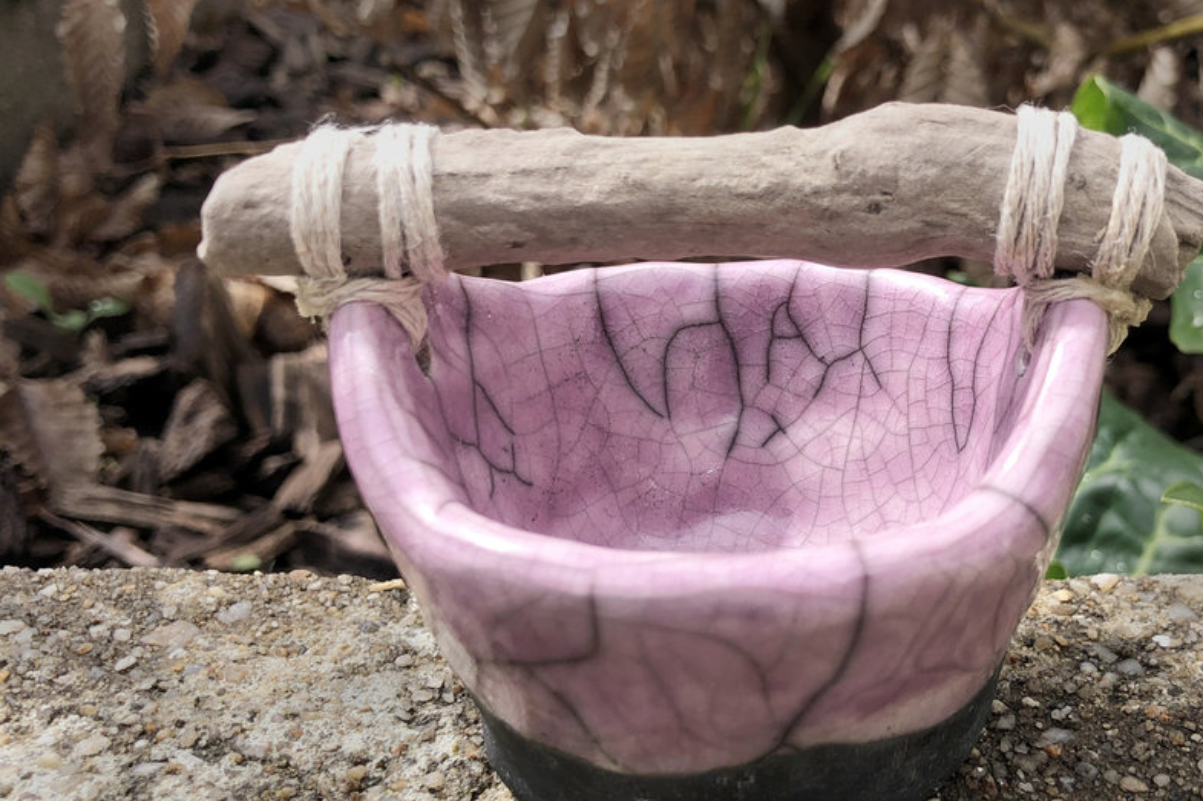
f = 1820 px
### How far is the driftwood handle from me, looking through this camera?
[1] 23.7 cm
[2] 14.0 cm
[1]

